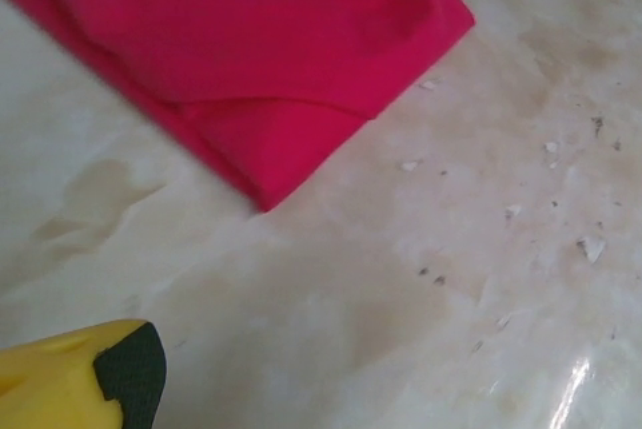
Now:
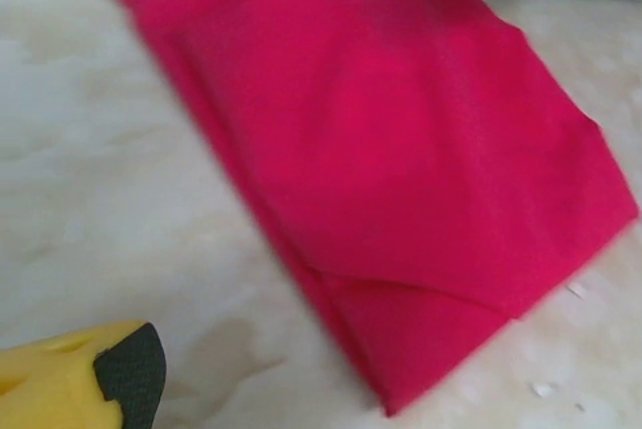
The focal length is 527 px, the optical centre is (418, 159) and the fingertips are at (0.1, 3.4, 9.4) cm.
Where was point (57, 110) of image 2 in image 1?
out of view
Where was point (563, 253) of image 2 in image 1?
[410, 60]
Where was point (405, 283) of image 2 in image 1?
[259, 97]
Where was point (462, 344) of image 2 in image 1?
[326, 142]
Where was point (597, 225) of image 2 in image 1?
[438, 33]
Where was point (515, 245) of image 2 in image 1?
[363, 56]
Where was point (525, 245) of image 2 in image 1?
[371, 55]
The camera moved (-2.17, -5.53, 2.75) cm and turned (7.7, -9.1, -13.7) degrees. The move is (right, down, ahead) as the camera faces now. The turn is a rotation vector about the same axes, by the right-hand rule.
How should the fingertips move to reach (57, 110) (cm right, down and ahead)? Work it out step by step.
Match in image 1: out of view, so can't triangulate
Depth ≈ 21.9 cm
Right of the camera ≈ -15.2 cm
Down from the camera ≈ -2.1 cm
Offset = (right, down, depth) - fingertips = (-15.2, -2.1, 21.9) - (0.1, 3.4, 9.4) = (-15.3, -5.5, 12.5) cm
Between the fingers? no
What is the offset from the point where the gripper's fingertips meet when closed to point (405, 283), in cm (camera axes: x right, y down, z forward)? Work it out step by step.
Match in image 1: (259, 97)
Lens distortion: small
With the camera's turn undone = (259, 97) rotated by (-7.7, 9.1, 13.7) degrees = (357, 144)
Shift in y = 144 - 283 = -139 px
Pixels from centre = 144 - 159 = -15 px
Depth = (focal length × move down - pixels from centre × move ahead) / shift = (527 × (-5.53) - (-15) × 2.75) / (-139) = (-2914.31 - (-41.25)) / (-139) = -2873.06 / (-139) = 20.7 cm
Right of the camera = (x - centre x) × depth / focal length = (405 - 418) × 20.7 / 527 = -0.5 cm
Down from the camera = (y - centre y) × depth / focal length = (283 - 159) × 20.7 / 527 = 4.9 cm
Offset = (right, down, depth) - fingertips = (-0.5, 4.9, 20.7) - (0.1, 3.4, 9.4) = (-0.6, 1.5, 11.3) cm
Between the fingers? no
